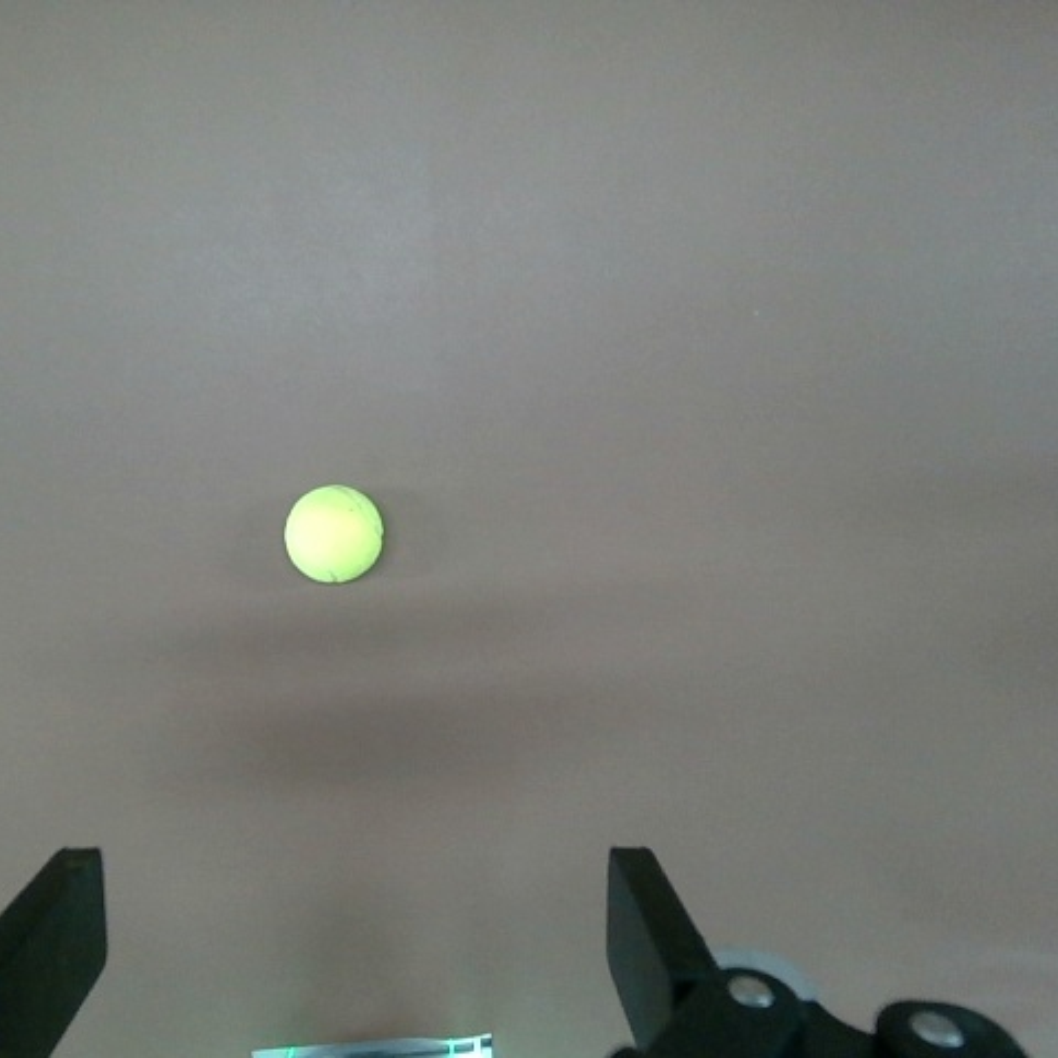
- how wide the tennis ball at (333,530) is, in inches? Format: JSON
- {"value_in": 2.6}
